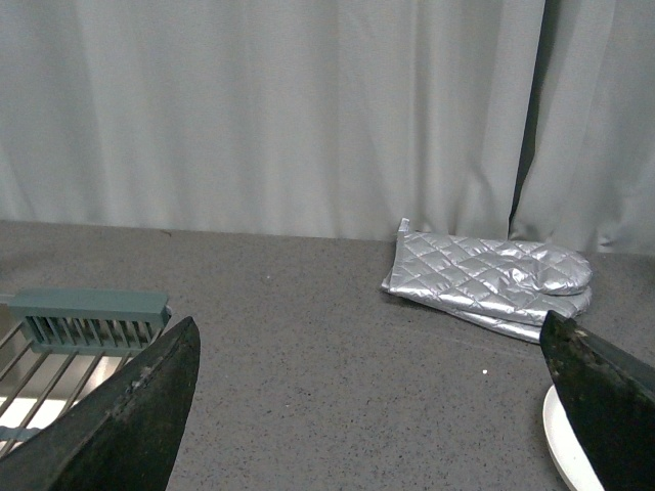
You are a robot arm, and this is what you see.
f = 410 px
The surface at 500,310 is 27 millimetres above the table.
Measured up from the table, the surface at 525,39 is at 300 millimetres.
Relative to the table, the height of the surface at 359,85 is 236 millimetres.
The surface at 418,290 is 31 millimetres above the table.
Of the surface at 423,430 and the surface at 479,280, the surface at 423,430 is lower.
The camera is 345 millimetres above the table.
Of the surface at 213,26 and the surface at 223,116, the surface at 223,116 is lower.
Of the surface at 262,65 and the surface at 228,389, the surface at 228,389 is lower.
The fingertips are 275 millimetres off the table.
